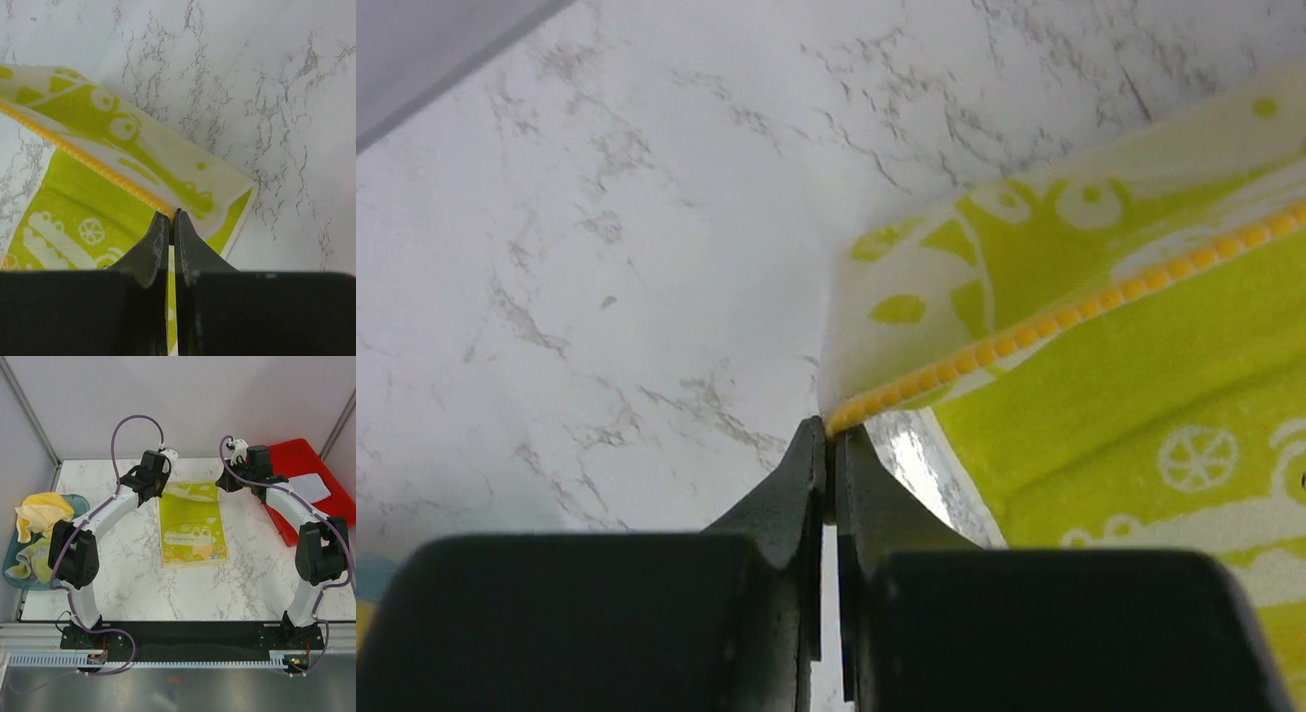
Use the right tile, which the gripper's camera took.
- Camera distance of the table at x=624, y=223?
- I'd say 33.7 cm.
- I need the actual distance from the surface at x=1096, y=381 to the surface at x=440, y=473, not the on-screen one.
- The distance is about 40.7 cm.
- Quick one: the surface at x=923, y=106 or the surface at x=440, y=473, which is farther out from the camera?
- That would be the surface at x=440, y=473.
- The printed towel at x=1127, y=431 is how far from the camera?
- It's 26.5 cm away.
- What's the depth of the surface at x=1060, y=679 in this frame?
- 3.0 cm, roughly.
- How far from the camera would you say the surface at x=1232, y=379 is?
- Somewhere near 25.3 cm.
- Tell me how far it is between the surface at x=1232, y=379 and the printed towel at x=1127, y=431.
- About 4.8 cm apart.
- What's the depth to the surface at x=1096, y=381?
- The depth is 26.8 cm.
